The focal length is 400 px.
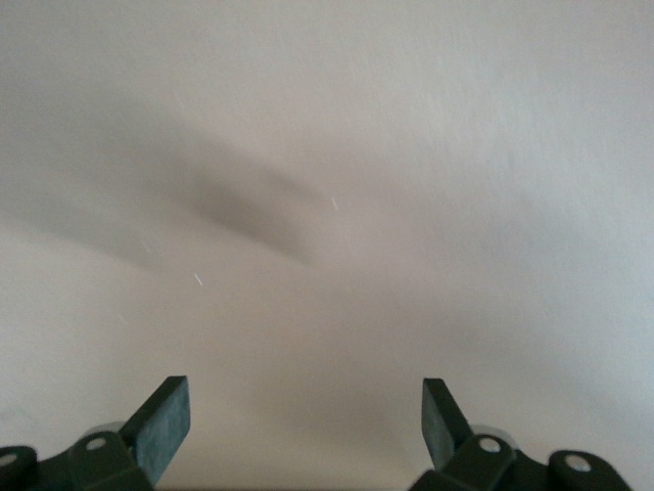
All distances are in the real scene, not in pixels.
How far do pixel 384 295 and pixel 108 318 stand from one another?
17.6 cm

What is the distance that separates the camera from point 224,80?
19.1 cm

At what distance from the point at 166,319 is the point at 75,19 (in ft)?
0.546

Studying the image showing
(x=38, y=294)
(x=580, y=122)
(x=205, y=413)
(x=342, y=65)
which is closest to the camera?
(x=342, y=65)

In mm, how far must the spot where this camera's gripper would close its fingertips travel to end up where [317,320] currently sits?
99

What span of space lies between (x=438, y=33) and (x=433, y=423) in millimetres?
172

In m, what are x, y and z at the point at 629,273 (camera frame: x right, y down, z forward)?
(0.201, 0.016, 0.263)

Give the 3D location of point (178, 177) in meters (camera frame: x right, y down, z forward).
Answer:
(-0.081, -0.039, 0.211)

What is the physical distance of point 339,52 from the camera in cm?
18.9

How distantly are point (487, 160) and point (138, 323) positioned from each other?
0.234m

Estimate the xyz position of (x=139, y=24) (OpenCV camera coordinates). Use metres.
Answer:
(-0.086, -0.102, 0.178)

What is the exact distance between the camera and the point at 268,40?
18.4cm

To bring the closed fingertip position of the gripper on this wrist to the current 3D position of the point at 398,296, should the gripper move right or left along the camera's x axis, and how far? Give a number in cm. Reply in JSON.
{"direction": "right", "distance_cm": 5.4}

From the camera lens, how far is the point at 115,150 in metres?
0.203

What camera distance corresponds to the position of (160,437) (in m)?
0.128

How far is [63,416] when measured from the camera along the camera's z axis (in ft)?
0.936

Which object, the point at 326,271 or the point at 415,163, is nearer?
the point at 415,163

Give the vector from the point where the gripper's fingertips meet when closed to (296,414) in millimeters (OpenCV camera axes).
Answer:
(-15, 64, 138)

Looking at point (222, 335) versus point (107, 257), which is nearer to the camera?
point (107, 257)

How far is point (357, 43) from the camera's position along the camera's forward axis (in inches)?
7.39

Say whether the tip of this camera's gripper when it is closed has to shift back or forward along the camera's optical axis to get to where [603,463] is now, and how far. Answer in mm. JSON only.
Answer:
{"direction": "back", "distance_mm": 68}

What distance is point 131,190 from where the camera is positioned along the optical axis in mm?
213

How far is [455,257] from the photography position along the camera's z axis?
24.7 centimetres

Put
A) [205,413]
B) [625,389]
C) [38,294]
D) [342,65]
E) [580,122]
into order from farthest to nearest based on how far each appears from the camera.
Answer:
[625,389]
[205,413]
[38,294]
[580,122]
[342,65]

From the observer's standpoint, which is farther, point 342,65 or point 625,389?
point 625,389

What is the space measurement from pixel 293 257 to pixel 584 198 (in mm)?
177

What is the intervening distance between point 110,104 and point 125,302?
11.8 centimetres
